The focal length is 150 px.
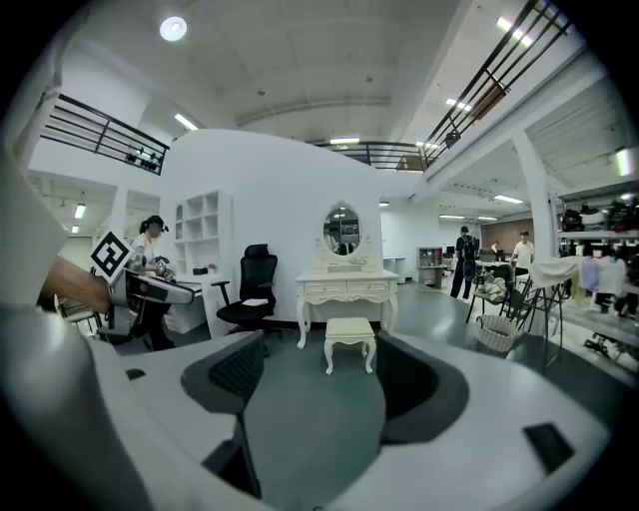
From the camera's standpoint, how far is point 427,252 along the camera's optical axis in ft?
13.13

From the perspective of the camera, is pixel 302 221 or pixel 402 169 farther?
pixel 402 169

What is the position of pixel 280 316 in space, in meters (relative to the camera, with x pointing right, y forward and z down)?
(-0.501, 1.920, 0.758)

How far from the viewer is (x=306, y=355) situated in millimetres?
1331

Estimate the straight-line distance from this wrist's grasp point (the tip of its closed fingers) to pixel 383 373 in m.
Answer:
0.06

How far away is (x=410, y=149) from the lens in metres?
2.99

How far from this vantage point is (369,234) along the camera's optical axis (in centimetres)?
168.9

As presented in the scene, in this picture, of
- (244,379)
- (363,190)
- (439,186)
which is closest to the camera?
(244,379)

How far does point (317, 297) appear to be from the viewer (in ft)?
4.55

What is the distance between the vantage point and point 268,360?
1.24 m

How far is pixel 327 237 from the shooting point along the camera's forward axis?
1773 mm

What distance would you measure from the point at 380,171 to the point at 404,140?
188.9cm

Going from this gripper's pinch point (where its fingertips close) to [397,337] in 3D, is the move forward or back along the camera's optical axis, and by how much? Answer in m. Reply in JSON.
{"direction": "back", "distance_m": 0.035}

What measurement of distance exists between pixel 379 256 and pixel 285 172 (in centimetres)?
159.0

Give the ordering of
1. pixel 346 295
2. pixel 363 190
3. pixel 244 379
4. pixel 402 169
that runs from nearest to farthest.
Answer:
pixel 244 379 < pixel 346 295 < pixel 363 190 < pixel 402 169

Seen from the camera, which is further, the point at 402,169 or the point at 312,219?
the point at 402,169

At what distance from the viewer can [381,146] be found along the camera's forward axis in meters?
3.09

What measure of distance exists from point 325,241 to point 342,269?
396mm

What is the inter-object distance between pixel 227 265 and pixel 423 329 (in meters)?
2.66

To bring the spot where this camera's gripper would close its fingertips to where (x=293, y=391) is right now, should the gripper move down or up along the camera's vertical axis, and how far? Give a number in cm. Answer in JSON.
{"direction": "down", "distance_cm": 90.7}

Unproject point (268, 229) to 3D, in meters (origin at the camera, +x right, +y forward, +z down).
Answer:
(-0.630, 1.850, -0.397)

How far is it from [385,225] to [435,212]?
5.859 ft

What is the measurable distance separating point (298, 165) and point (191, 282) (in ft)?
6.33

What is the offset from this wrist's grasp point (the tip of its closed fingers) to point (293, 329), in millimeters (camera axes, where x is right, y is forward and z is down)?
(-315, 1764, 862)

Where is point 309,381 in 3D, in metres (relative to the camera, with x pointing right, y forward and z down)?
(-0.067, 0.992, 0.949)

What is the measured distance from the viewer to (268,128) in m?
3.44

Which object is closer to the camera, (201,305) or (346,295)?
(346,295)
